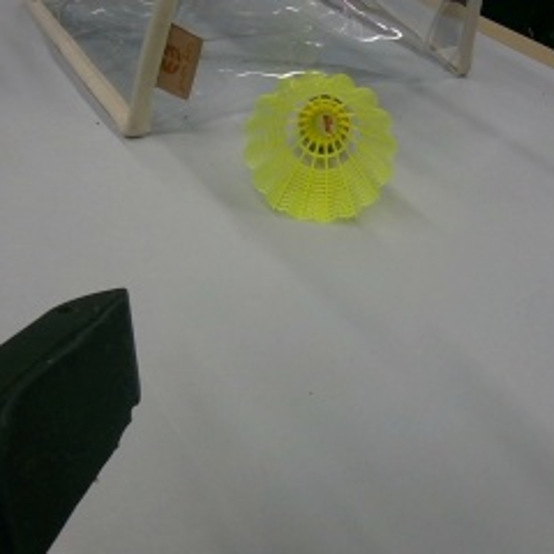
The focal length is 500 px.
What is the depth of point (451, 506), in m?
0.148
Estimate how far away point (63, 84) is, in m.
0.291
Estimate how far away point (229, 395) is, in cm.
16.5
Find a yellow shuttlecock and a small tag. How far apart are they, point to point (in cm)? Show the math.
Yellow shuttlecock: at (322, 146), depth ≈ 22.2 cm
Small tag: at (183, 49), depth ≈ 24.3 cm
Gap in the image plane ≈ 8.6 cm
Depth gap = 24.3 - 22.2 = 2.1 cm
Distance = sqrt(gap in the image plane^2 + depth gap^2) = sqrt(8.6^2 + 2.1^2) = 8.9 cm
